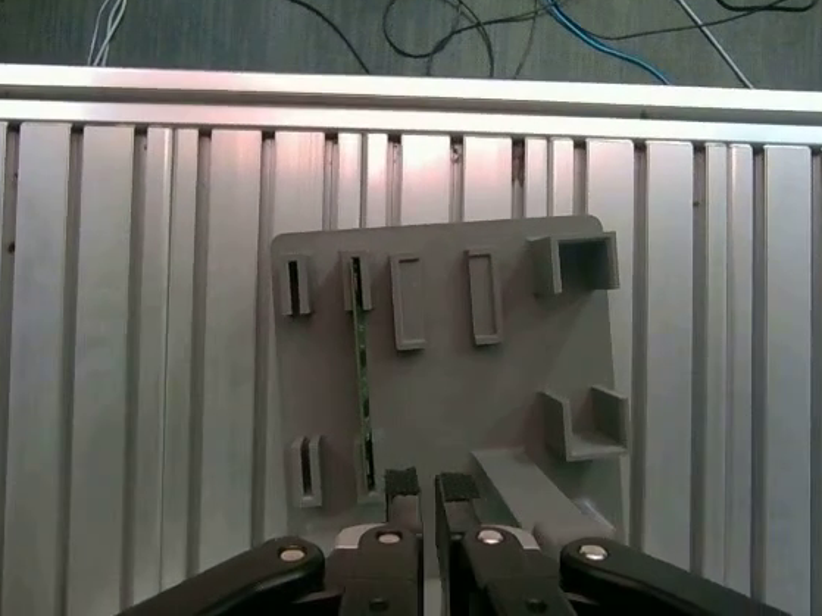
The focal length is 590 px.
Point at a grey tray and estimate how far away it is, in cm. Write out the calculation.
Position in the image: (510, 381)
Edges: (282, 395), (612, 376)
Apparent size = √((612 − 282)² + (395 − 376)²) = 331 px
Actual size ≈ 20.5 cm
Depth = focal length × actual size ÷ apparent size = 590 × 20.5 ÷ 331 = 36.5 cm
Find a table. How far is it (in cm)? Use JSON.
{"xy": [97, 352], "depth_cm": 35.8}
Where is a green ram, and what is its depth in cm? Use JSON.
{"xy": [363, 381], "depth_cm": 34.8}
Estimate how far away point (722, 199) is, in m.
0.38
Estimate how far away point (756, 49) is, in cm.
125.9
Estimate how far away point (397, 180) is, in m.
0.37
